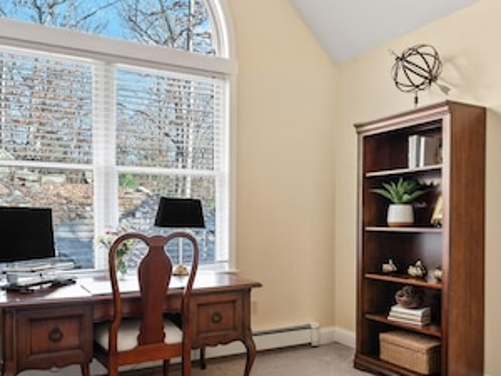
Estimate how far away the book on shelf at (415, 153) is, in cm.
315.4
